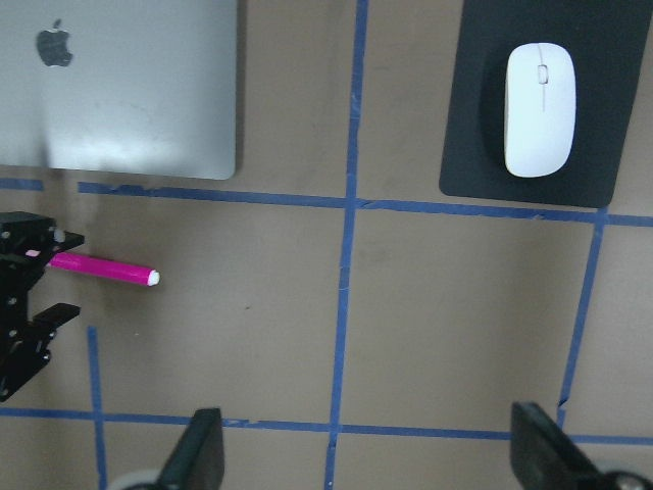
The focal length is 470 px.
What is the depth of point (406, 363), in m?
0.486
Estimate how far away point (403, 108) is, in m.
0.423
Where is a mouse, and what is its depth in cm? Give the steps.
Pixel: (541, 76)
Opposite edges: (540, 43), (540, 176)
Size in the image = 176 − 43 = 133 px
Actual size ≈ 11.1 cm
Depth = focal length × actual size ÷ size in the image = 470 × 11.1 ÷ 133 = 39.2 cm
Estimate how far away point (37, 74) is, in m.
0.405
